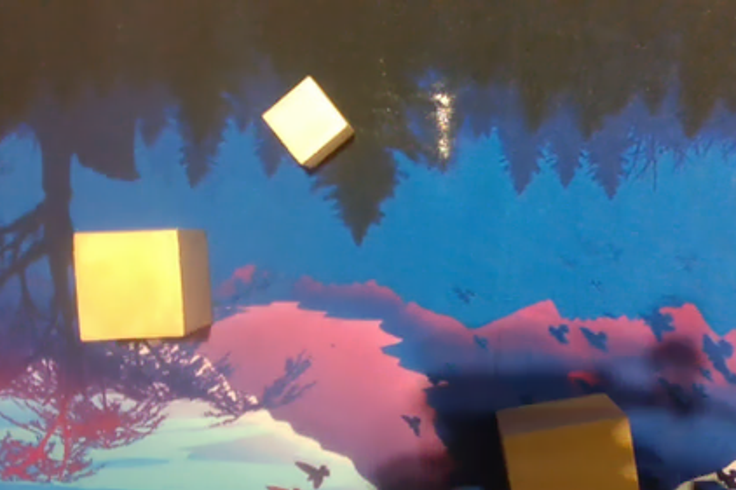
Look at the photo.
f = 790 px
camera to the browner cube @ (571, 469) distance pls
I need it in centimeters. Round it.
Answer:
37 cm
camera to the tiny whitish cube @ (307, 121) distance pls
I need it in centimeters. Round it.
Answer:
38 cm
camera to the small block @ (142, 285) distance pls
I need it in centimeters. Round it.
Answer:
37 cm
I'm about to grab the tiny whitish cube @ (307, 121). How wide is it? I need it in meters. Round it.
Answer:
0.03 m
